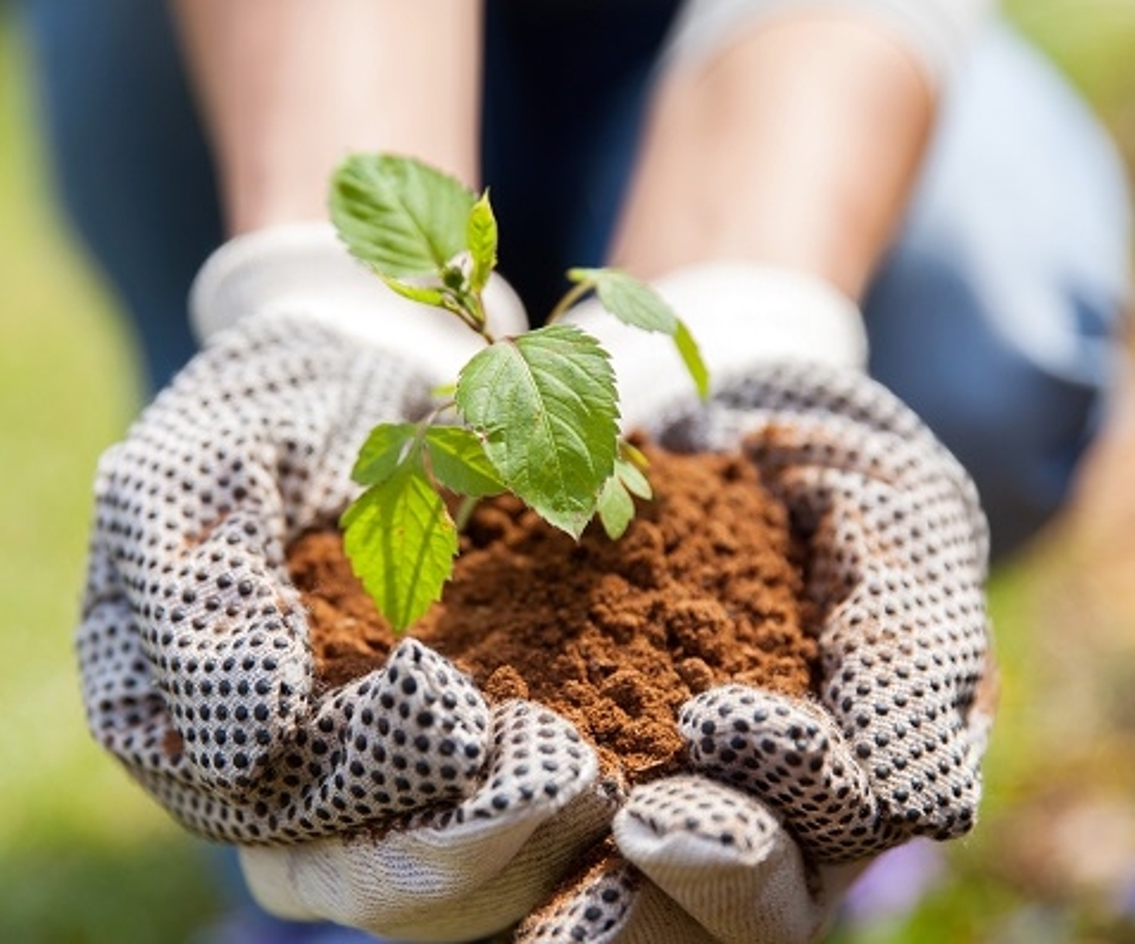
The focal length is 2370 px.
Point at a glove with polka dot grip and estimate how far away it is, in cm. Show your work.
Location: (862, 712)
Opposite edges: (724, 940), (910, 412)
Size in pixels = sqrt((910 - 724)^2 + (940 - 412)^2) = 560 px
Physical size: about 11.2 cm
Depth = focal length * physical size / size in pixels = 2370 * 11.2 / 560 = 47.4 cm
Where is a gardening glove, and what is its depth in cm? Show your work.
Location: (241, 643)
Opposite edges: (205, 272), (405, 935)
Size in pixels = sqrt((405 - 205)^2 + (935 - 272)^2) = 693 px
Physical size: about 14.1 cm
Depth = focal length * physical size / size in pixels = 2370 * 14.1 / 693 = 48.2 cm
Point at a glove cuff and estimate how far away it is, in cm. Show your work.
Location: (336, 296)
Opposite edges: (201, 269), (522, 331)
Size in pixels = sqrt((522 - 201)^2 + (331 - 269)^2) = 327 px
Physical size: about 8.0 cm
Depth = focal length * physical size / size in pixels = 2370 * 8.0 / 327 = 58.0 cm
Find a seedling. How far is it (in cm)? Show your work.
Location: (493, 393)
Opposite edges: (436, 598), (446, 174)
Size in pixels = sqrt((446 - 436)^2 + (598 - 174)^2) = 424 px
Physical size: about 8.4 cm
Depth = focal length * physical size / size in pixels = 2370 * 8.4 / 424 = 47.0 cm
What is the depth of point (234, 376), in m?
0.525
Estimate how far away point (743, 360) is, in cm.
56.8
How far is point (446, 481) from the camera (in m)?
0.467
